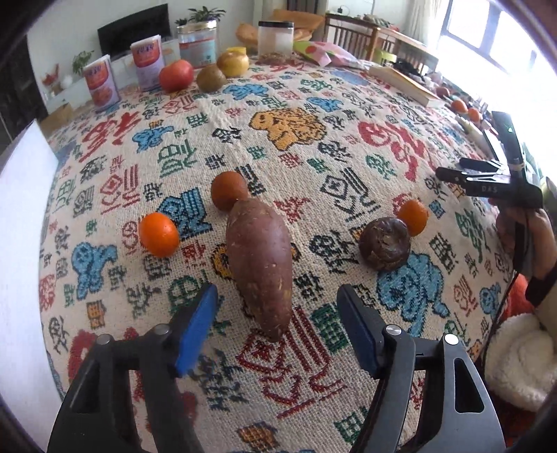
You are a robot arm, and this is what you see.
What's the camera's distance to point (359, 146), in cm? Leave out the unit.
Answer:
23.2
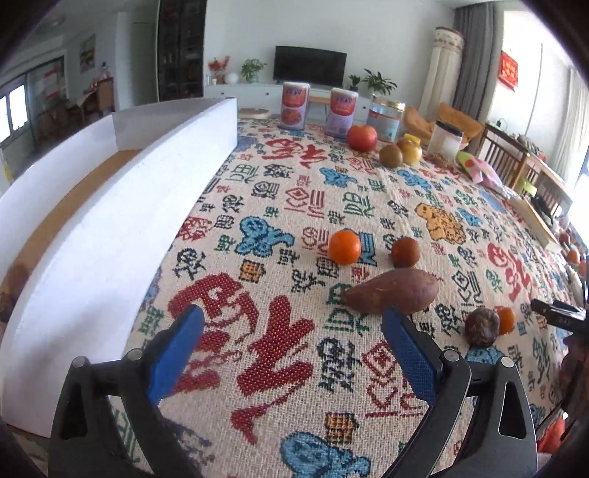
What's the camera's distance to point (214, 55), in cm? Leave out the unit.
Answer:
206.0
